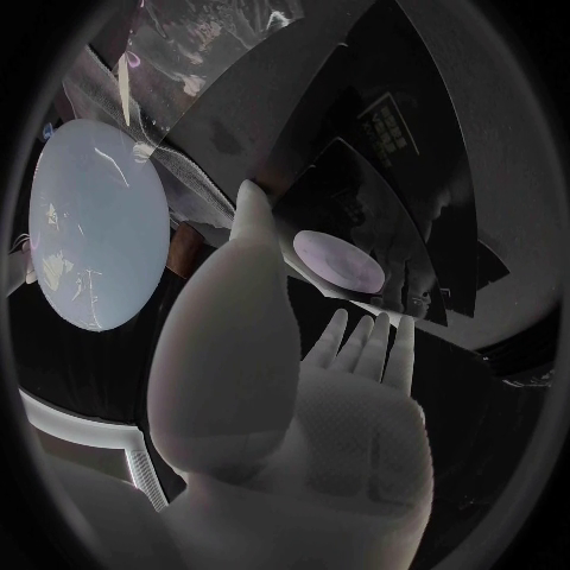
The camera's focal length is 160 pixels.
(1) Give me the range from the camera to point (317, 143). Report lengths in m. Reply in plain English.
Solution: About 0.061 m from the camera.
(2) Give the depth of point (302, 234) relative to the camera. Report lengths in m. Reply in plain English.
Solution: It's about 0.133 m away.
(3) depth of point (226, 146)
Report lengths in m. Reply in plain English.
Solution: It's about 0.090 m away.
